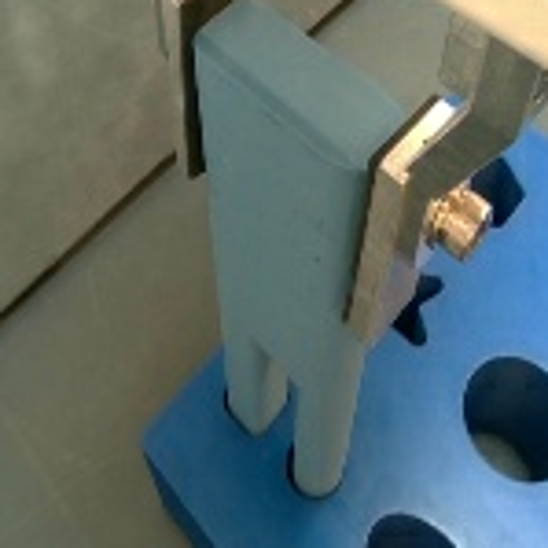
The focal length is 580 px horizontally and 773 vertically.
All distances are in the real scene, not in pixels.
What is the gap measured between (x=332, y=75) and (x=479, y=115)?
0.038 m

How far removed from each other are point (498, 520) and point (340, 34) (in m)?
0.309

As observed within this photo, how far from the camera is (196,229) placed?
0.349m

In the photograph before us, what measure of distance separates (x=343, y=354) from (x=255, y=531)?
0.075 meters

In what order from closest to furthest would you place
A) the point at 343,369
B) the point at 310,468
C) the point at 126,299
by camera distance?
1. the point at 343,369
2. the point at 310,468
3. the point at 126,299

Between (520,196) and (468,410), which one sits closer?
(468,410)

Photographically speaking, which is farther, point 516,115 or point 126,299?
point 126,299

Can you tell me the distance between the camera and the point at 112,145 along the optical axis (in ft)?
1.162

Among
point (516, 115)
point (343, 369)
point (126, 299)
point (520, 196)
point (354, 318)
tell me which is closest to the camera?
point (516, 115)

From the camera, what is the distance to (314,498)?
0.672ft

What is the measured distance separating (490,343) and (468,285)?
2.4 centimetres

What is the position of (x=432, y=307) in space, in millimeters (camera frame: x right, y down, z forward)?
(68, 11, 252)

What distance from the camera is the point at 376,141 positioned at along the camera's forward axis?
11.6cm

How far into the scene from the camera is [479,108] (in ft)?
0.316

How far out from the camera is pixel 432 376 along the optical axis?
0.769 ft

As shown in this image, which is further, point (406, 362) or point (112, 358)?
point (112, 358)

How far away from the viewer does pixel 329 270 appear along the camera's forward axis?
13.2 cm

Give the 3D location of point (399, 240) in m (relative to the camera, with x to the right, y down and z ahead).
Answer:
(0.025, -0.005, 0.116)

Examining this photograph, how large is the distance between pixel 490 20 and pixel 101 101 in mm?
312

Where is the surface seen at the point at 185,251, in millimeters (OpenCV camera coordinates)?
(-52, -9, 340)

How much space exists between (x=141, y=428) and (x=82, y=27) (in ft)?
0.605

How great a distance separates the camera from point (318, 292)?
0.457 ft

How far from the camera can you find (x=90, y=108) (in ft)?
1.139
